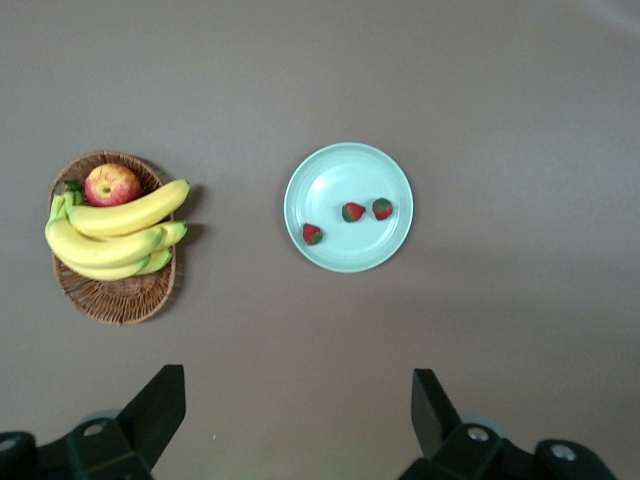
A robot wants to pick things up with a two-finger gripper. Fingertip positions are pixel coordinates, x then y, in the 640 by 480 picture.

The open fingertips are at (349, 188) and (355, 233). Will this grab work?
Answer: Yes

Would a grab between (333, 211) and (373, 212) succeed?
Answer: No

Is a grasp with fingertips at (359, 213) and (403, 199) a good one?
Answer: No

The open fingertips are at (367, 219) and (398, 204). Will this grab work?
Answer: Yes

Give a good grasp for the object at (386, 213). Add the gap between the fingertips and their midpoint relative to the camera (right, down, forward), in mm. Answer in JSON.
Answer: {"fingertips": [[374, 226], [387, 192]], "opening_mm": 57, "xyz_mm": [92, -55, 615]}

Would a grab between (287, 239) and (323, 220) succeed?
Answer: Yes

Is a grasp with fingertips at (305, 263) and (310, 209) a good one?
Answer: No

